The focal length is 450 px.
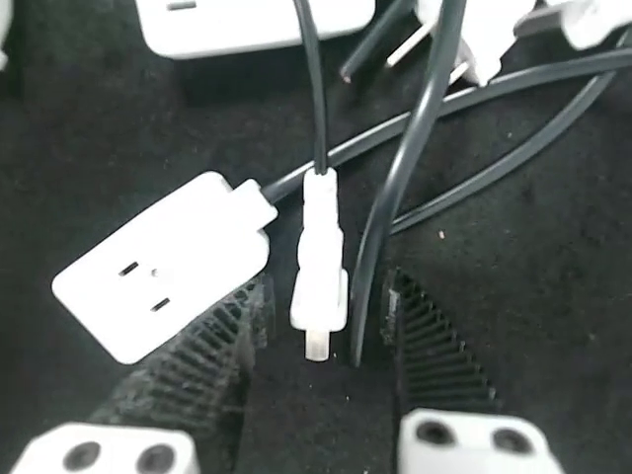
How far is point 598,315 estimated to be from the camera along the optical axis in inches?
5.19

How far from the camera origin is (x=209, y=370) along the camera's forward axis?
0.303 feet

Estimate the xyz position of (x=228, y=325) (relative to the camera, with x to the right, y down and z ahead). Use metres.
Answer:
(-0.019, 0.022, 0.105)

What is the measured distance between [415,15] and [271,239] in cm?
6.7

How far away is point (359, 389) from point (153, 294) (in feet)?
0.23

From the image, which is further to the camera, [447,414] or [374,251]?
[374,251]

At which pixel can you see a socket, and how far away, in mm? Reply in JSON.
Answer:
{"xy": [163, 265], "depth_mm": 109}

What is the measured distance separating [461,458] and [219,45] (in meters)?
0.09

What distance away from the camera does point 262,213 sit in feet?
0.35

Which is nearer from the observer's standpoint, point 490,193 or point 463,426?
point 463,426

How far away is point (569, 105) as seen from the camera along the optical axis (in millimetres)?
111

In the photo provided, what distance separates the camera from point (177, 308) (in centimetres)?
11.3

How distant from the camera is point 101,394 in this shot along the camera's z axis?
0.14 m

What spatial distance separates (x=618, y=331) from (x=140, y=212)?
14.3 centimetres

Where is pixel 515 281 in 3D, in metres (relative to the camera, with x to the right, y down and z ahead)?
(0.059, 0.015, 0.129)

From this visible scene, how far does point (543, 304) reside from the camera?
0.13m

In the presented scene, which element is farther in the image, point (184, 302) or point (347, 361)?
point (347, 361)

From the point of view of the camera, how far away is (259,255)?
11.1cm
